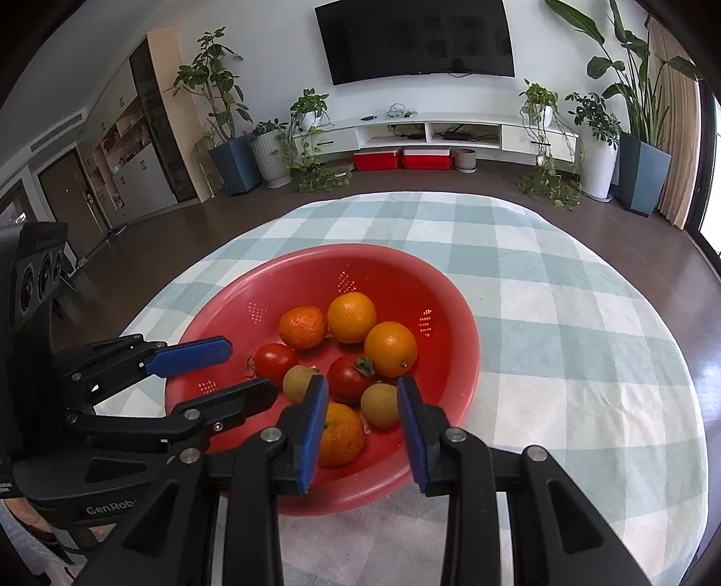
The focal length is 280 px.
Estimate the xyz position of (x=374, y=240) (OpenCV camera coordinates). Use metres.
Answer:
(0.016, -0.063, 0.330)

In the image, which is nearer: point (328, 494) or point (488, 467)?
point (488, 467)

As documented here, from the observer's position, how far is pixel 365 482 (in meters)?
0.089

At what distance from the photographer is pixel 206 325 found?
18.3 centimetres

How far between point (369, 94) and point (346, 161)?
24.61 inches

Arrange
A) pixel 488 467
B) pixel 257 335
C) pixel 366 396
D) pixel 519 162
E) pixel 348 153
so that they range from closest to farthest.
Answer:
pixel 488 467
pixel 366 396
pixel 257 335
pixel 519 162
pixel 348 153

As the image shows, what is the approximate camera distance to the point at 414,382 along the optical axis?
0.108 metres

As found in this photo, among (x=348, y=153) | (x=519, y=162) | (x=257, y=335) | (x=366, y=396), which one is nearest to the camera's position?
(x=366, y=396)

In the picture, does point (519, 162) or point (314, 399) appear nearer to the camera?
point (314, 399)

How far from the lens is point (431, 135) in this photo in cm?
168.5

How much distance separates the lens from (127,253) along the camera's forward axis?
7.488 feet

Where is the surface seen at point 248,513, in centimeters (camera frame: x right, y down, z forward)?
(-2.6, 4.9, 4.4)

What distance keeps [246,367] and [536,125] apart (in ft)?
6.260

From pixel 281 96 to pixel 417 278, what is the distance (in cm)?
247.0

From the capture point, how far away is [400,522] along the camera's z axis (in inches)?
4.41

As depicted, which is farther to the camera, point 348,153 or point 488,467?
point 348,153

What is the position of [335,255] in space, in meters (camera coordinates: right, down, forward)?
(-0.020, -0.031, 0.224)

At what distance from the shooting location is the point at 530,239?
0.928 feet

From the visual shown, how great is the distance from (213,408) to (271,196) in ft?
7.350

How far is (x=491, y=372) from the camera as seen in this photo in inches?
6.85

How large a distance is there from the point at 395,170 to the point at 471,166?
0.570 metres

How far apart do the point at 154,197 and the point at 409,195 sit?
3890 millimetres

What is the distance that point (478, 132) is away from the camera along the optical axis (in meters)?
1.628
